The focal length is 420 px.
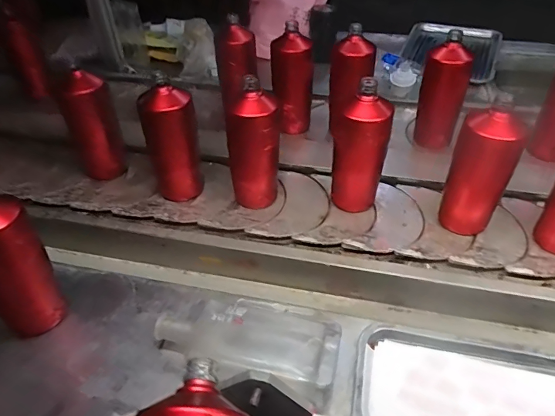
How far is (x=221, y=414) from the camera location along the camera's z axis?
0.273m

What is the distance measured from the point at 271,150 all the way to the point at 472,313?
380 mm

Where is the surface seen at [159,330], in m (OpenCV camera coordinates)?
(-0.151, 0.157, 0.540)

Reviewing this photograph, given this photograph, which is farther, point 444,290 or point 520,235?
point 520,235

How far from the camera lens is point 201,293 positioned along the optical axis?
0.630m

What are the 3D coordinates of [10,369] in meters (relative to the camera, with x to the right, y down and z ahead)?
(-0.338, 0.205, 0.537)

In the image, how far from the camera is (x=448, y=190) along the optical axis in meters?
0.656

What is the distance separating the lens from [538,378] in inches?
19.67

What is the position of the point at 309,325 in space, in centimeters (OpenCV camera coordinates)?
(4.2, 15.4, 55.5)

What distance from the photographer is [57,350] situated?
545mm

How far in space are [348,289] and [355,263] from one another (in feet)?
0.136

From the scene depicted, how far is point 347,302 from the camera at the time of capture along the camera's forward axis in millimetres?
632

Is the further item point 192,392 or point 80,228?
point 80,228

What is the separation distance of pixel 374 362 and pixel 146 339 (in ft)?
0.956

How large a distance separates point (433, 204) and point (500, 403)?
1.109 feet

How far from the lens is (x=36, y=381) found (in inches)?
20.50

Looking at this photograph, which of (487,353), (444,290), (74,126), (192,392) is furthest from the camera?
(74,126)

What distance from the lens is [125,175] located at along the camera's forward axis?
2.650 ft

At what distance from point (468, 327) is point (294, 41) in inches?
23.39

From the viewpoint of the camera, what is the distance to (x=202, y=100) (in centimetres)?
113.1

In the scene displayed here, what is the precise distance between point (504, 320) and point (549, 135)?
0.391 meters

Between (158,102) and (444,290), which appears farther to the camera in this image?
(158,102)

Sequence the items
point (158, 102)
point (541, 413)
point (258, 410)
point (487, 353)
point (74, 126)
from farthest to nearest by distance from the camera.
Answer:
point (74, 126), point (158, 102), point (487, 353), point (541, 413), point (258, 410)
